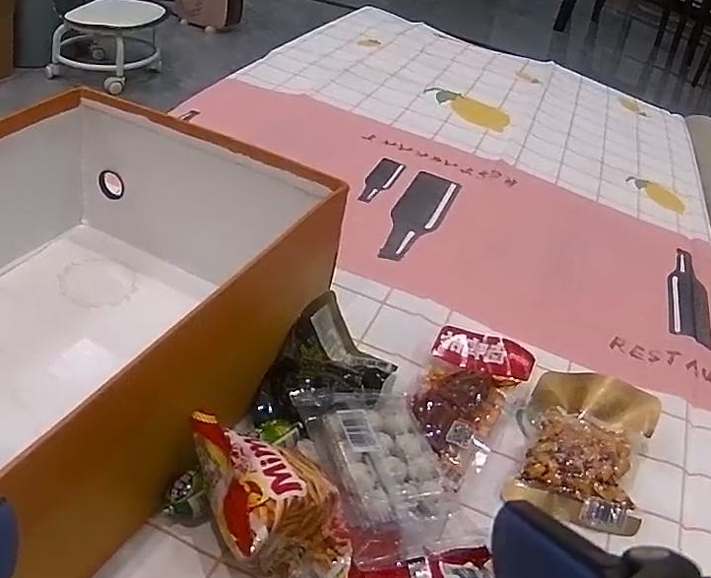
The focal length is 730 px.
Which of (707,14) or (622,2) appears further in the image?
(622,2)

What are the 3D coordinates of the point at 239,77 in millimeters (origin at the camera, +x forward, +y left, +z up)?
(831, 129, 246)

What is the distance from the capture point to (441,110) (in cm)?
85.4

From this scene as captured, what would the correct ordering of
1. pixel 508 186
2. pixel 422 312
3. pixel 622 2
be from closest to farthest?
pixel 422 312 < pixel 508 186 < pixel 622 2

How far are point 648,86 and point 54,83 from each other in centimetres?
224.7

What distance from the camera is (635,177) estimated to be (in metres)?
0.817

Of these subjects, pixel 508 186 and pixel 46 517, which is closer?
pixel 46 517

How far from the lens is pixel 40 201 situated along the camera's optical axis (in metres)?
0.481

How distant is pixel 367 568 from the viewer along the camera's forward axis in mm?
329

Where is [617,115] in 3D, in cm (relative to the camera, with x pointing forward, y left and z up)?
(99.9, -37.9, 24.8)

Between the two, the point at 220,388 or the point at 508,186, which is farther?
the point at 508,186

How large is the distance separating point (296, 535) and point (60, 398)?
171mm

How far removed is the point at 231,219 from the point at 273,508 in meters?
0.222

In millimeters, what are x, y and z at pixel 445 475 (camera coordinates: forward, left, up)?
(385, -49, -98)

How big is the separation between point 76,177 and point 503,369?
0.324 m

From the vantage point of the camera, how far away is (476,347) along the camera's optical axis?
1.539 ft

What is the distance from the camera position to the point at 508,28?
297.9 centimetres

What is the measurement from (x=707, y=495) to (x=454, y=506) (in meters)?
0.186

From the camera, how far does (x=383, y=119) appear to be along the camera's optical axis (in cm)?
79.9

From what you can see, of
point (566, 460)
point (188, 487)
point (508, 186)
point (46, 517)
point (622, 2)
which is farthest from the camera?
point (622, 2)

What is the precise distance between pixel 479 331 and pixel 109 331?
25.2cm

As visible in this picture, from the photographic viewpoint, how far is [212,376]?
1.157 feet

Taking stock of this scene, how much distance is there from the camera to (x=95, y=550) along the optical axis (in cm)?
30.2
